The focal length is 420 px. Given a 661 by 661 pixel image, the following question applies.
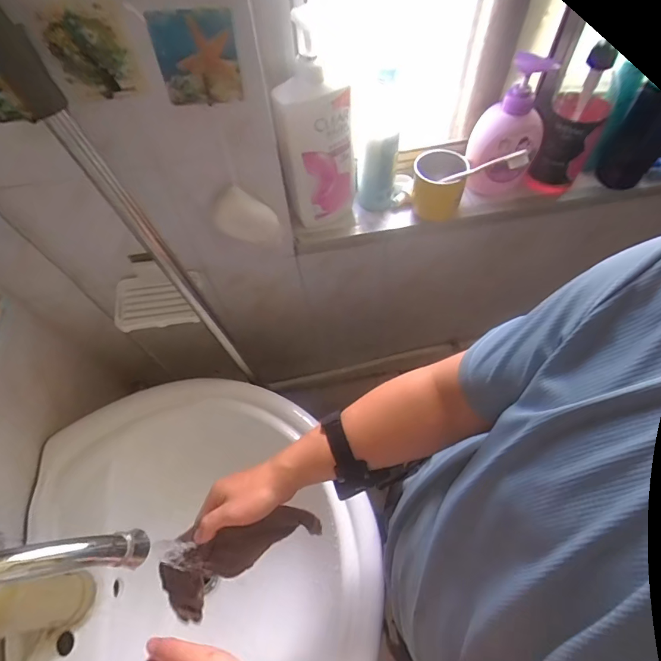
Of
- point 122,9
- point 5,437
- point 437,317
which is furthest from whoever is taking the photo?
point 437,317

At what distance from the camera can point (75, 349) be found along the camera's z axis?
783 mm

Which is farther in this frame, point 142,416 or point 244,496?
point 142,416

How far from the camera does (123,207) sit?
1.523 ft

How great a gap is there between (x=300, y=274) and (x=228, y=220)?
0.202 meters

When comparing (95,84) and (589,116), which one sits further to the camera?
(589,116)

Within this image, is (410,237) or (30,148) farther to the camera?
(410,237)

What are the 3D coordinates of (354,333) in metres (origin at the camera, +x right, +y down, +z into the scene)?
(0.054, 0.006, 0.938)

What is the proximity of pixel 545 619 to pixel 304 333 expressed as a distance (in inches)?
27.77

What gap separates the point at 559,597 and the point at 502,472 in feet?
0.260

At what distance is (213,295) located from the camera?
74.6 cm

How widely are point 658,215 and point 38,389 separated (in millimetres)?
1070

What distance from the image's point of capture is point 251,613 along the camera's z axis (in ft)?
2.081

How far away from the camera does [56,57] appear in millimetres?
390

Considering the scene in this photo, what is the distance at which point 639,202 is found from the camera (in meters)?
0.698

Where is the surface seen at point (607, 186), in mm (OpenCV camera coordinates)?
(461, -239, 691)

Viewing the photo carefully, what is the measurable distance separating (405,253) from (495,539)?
512 mm

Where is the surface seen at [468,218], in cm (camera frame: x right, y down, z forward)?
(22.6, -18.4, 68.1)

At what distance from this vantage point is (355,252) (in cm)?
70.3

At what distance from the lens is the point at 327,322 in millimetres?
889

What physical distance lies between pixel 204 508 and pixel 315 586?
26.7 cm

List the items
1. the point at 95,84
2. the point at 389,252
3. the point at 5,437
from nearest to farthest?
the point at 95,84 < the point at 5,437 < the point at 389,252

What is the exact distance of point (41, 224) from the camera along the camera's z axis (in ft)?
1.742
